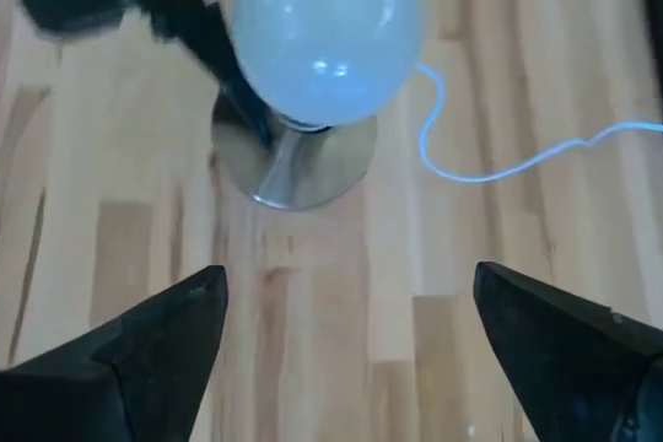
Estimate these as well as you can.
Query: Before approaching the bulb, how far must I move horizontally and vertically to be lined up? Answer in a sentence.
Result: Lining the jaws up with the bulb requires a translation of 0.8 centimetres to the left and 6.1 centimetres up.
